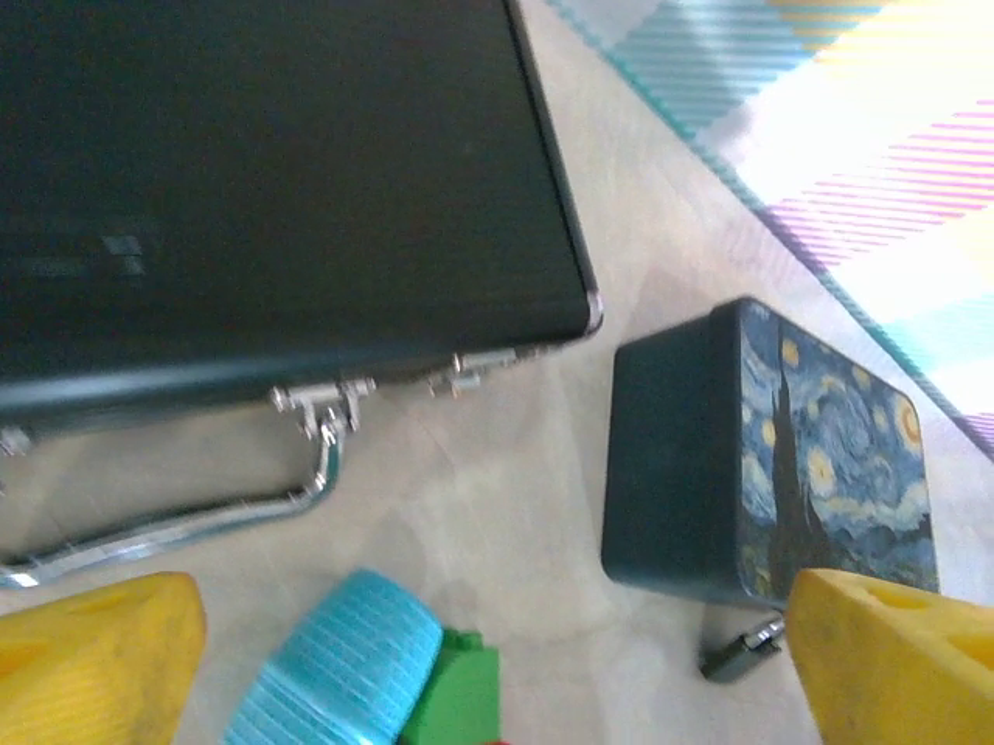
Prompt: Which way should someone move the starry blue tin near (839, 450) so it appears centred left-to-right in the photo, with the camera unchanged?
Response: left

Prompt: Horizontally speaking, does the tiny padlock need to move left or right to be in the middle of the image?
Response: left

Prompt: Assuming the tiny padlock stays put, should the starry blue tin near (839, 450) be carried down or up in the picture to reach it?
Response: down

